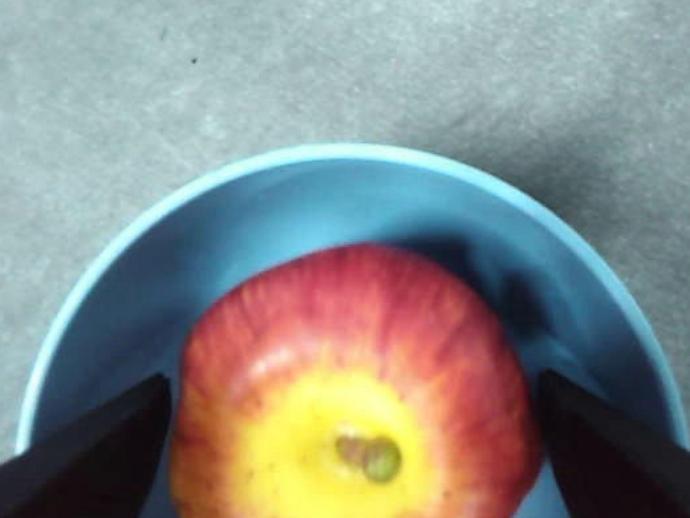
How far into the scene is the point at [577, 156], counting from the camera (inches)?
6.4 inches.
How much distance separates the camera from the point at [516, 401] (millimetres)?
100 millimetres.
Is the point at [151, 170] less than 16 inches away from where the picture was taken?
Yes.
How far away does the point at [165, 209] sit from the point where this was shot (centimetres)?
11.2 centimetres.
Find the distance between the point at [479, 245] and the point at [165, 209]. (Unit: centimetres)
6.6 centimetres.
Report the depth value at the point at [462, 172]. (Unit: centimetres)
10.6 centimetres.
